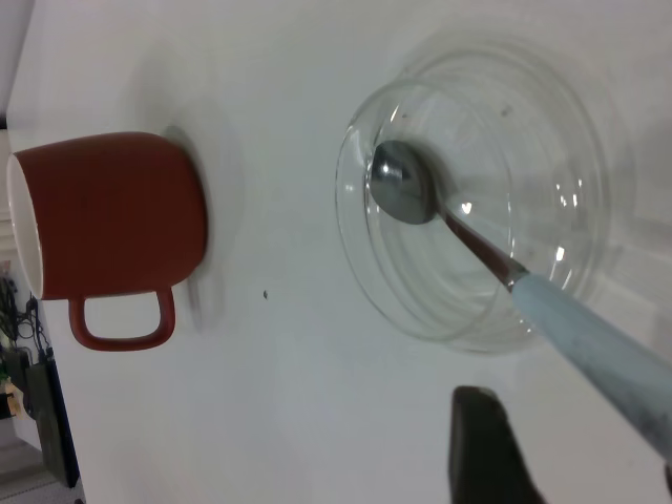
object width the red cup seen at [116, 226] (cm):
10.9
camera range to the spoon seen at [588, 348] (cm):
12.1
deeper of the cup lid seen at [473, 305] and the red cup seen at [116, 226]:
red cup
